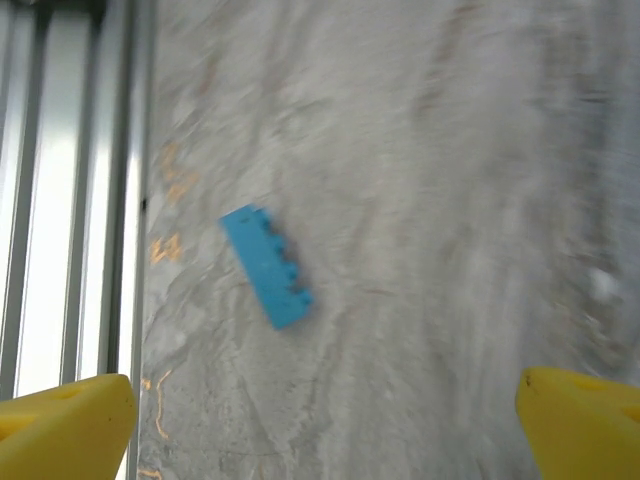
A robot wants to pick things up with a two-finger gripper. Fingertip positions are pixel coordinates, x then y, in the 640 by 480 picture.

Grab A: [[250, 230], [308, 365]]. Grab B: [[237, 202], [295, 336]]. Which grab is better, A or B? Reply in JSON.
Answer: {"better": "B", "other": "finger_hits_object"}

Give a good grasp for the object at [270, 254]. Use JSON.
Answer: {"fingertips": [[229, 286], [304, 249]]}

